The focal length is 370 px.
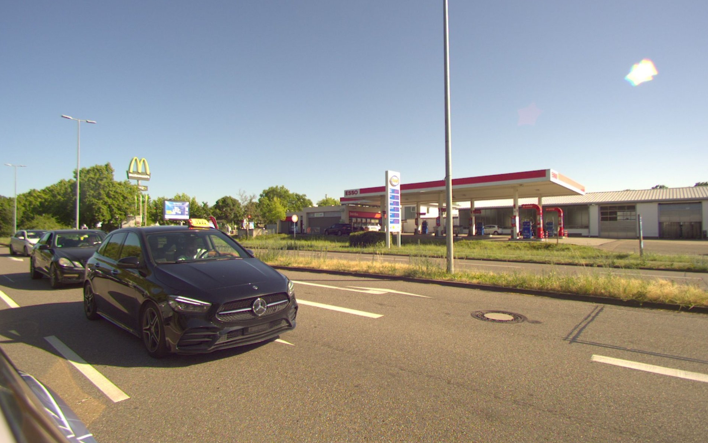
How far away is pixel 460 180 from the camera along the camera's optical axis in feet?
118

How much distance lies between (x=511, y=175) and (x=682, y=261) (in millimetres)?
15519

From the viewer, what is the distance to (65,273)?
9.06 m

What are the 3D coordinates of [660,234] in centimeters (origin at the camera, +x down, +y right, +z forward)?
(148, 3646, 4459)

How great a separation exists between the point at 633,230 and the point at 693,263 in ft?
116

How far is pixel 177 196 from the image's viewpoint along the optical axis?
7033 cm

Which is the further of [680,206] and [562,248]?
[680,206]

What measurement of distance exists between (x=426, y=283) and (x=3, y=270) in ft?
52.1

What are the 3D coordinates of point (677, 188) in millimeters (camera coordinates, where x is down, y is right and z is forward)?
(-4397, 43950, 51074)

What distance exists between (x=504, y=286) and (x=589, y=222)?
161 feet

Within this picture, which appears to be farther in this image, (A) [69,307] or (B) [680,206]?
(B) [680,206]

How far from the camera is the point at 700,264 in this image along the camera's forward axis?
15.6 m

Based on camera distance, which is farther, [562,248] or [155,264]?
[562,248]

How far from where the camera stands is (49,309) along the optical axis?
6925 millimetres

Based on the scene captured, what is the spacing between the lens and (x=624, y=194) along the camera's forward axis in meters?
51.7

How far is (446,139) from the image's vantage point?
9879 mm

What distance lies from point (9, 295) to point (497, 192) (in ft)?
134

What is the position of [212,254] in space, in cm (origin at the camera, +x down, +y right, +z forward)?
(54, -240, 625)

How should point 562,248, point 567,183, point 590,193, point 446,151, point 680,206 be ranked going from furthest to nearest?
1. point 590,193
2. point 680,206
3. point 567,183
4. point 562,248
5. point 446,151

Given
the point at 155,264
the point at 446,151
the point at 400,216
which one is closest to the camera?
the point at 155,264

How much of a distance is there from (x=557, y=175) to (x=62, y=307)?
3496 centimetres

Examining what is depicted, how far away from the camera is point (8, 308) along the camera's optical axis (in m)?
7.00

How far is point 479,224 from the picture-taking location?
47122mm
